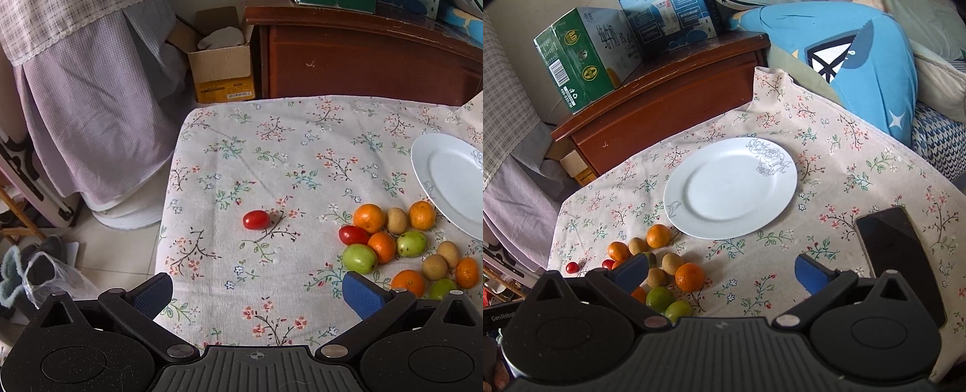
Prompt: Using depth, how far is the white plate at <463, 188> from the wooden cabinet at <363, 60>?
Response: Looks like 25.1 cm.

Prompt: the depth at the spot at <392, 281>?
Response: The camera is 20.3 cm from the spot at <392, 281>.

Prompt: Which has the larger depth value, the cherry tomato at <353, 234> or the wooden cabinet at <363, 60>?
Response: The wooden cabinet, I'd say.

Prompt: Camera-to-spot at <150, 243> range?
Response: About 65.7 cm.

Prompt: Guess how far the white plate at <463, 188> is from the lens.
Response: 27.3 cm from the camera.

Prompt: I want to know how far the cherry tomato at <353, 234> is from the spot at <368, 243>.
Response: Straight line: 1.8 cm.

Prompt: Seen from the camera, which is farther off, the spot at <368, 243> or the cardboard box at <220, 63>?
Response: The cardboard box at <220, 63> is further away.

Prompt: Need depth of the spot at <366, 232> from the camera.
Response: Its depth is about 24.1 cm.

